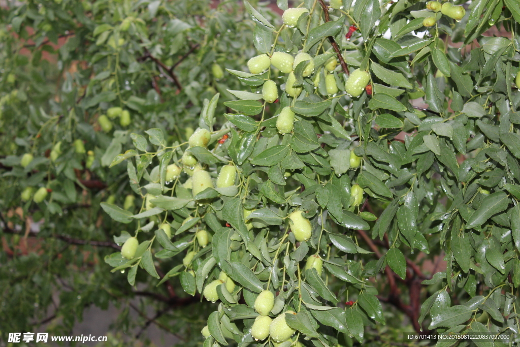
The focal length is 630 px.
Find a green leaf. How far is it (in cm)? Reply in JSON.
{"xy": [451, 317], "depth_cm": 66.7}
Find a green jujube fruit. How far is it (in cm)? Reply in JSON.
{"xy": [300, 226], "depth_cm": 61.9}
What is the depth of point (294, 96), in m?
0.62
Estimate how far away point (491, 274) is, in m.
0.66
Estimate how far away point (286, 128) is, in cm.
62.2
